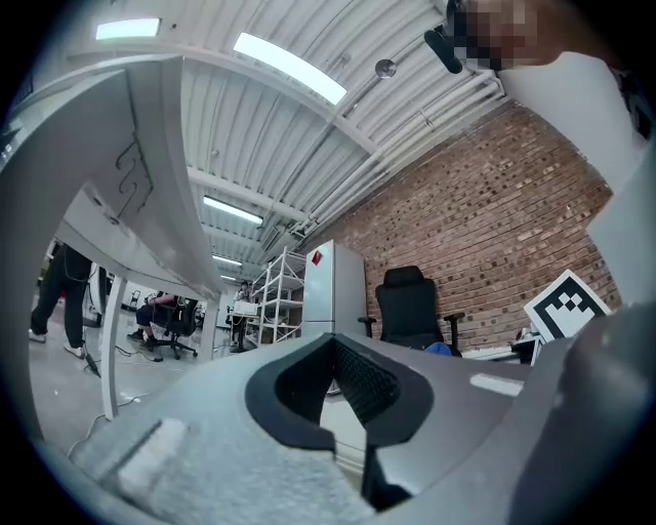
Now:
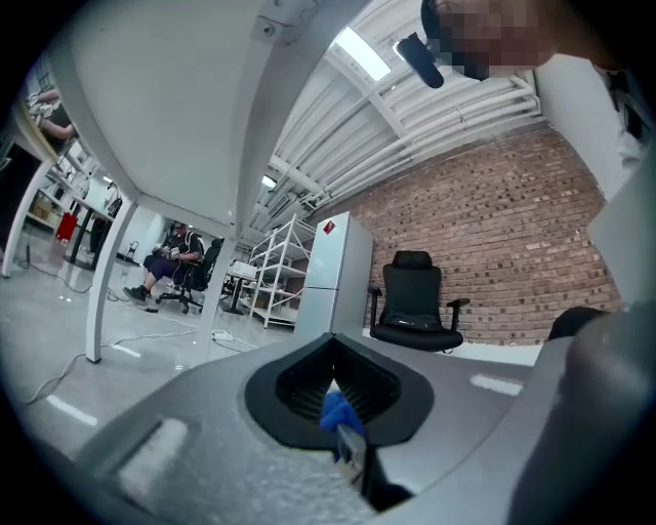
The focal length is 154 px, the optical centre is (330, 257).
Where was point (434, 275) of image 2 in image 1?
[427, 288]
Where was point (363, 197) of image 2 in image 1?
[348, 218]
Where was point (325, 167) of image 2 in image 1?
[307, 196]
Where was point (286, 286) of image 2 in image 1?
[289, 318]
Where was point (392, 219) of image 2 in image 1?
[378, 237]
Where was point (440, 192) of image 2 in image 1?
[420, 200]
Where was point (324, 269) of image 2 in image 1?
[318, 301]
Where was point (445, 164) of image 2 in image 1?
[420, 170]
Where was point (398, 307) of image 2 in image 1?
[395, 330]
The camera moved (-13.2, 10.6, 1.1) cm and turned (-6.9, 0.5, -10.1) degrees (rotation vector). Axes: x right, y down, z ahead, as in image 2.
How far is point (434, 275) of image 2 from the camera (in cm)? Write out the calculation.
Same point in image 1: (427, 288)
Lens distortion: too large to triangulate
Estimated depth ~ 119.8 cm
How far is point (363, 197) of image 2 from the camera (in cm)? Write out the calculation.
Same point in image 1: (348, 218)
Lens distortion: small
Corrected for the turn = (348, 218) rotated by (6.9, -0.5, 10.1) degrees = (356, 202)
Shift in x = 356 - 363 = -7 px, too small to triangulate
Estimated depth ~ 248.1 cm
